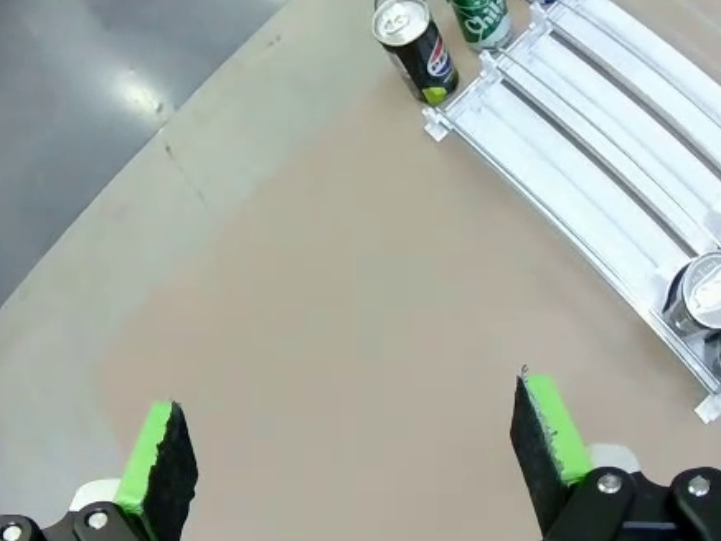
depth from camera for the table located at (319, 281) Answer: approx. 0.585 m
Need the closer of the spot at pixel (627, 314) and the spot at pixel (51, 254) to the camera. Answer: the spot at pixel (627, 314)
Roughly how much farther back than the spot at pixel (673, 332) is the spot at pixel (492, 235)? Answer: approx. 0.083 m
The spot at pixel (203, 17) is it farther from camera than the spot at pixel (621, 177)? Answer: yes
Say whether the spot at pixel (142, 68) is located less than 4.7 m from the camera that shot this. Answer: yes
